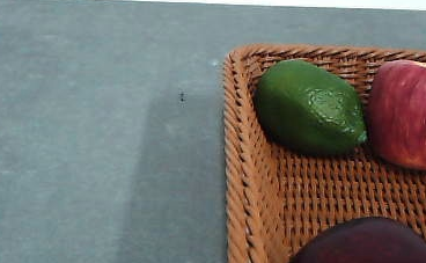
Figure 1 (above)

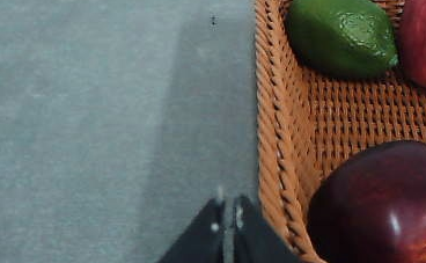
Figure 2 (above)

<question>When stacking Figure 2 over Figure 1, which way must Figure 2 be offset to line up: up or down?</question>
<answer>Down.</answer>
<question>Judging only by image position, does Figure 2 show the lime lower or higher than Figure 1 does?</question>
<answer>Higher.</answer>
